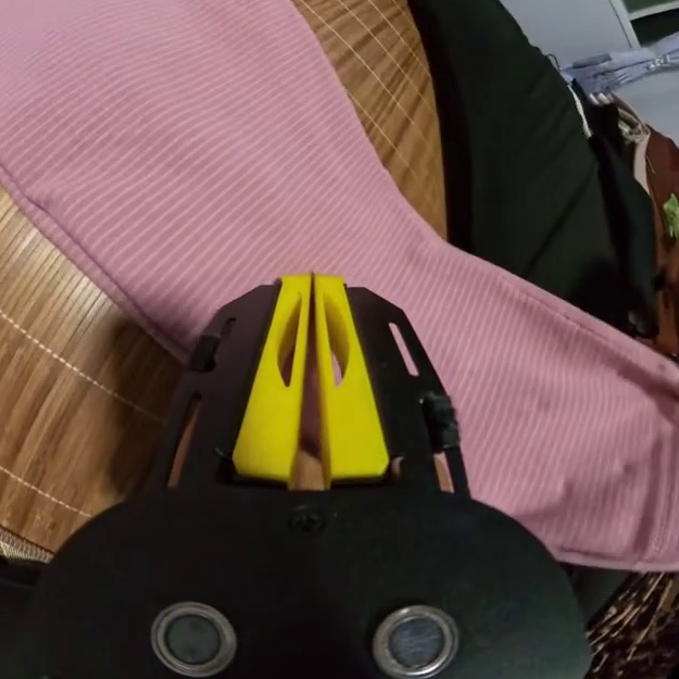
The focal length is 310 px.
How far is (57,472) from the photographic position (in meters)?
0.14

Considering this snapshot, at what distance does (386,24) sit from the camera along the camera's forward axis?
0.30 metres

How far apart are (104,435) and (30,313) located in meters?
0.09

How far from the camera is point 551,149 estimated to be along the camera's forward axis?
314 millimetres

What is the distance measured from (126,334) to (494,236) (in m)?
0.41

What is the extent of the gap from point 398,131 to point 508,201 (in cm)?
17.1

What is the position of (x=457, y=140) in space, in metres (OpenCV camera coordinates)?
(0.183, -0.280, 0.372)

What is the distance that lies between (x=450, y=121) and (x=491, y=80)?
3.73 inches

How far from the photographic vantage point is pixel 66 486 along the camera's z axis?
141mm

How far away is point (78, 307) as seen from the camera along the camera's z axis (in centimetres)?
14.4

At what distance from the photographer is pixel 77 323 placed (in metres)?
0.14

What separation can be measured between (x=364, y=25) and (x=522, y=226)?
35.0cm

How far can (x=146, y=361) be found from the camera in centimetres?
17.6

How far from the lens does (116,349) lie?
0.16 meters

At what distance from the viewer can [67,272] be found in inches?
5.40

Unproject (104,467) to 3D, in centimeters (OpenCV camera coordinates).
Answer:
(-15.1, 9.3, 16.0)

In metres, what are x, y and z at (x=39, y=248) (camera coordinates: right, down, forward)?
(-0.180, -0.046, 0.122)

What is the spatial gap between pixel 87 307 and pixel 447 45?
0.60 metres
